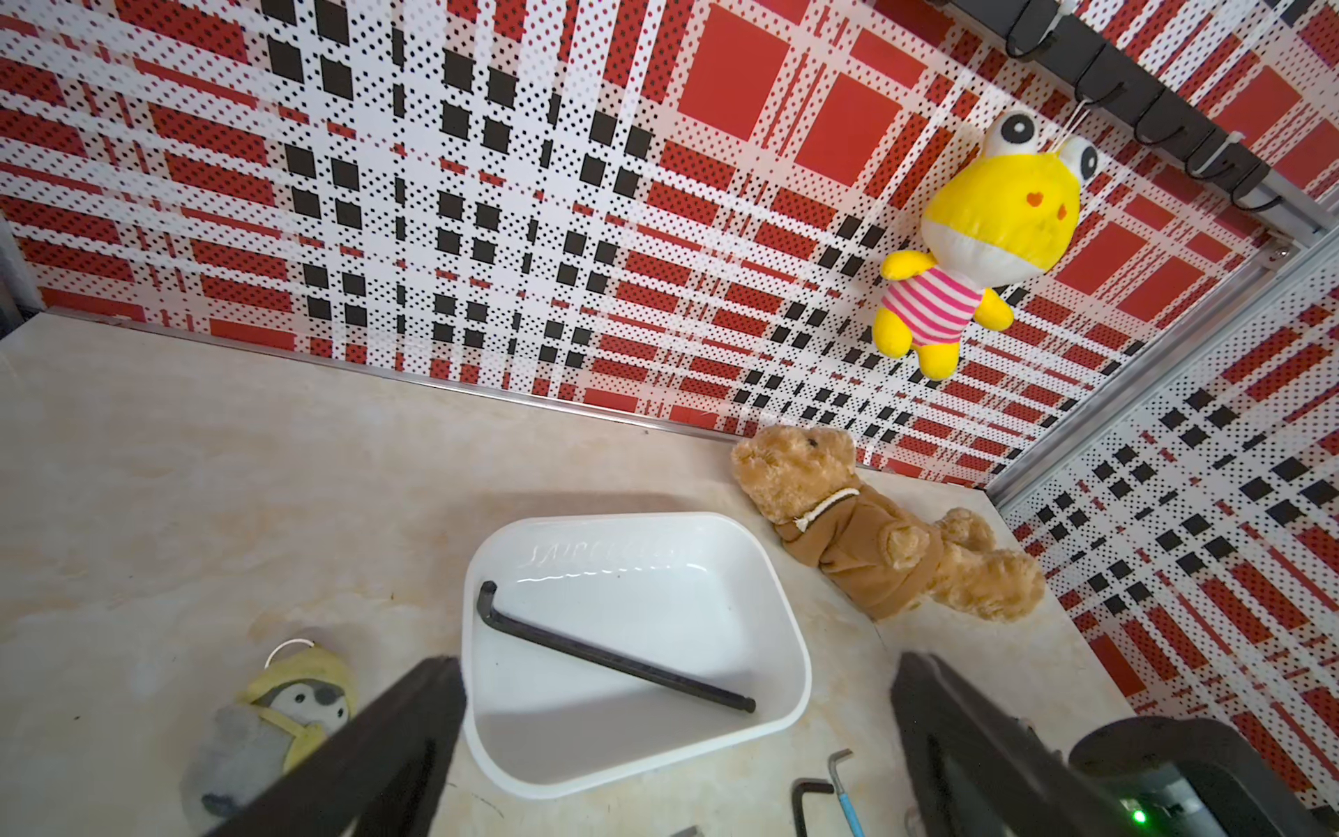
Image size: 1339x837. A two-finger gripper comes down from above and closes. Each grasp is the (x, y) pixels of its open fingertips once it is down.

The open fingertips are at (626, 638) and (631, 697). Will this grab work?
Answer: Yes

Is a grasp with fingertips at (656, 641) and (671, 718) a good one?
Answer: Yes

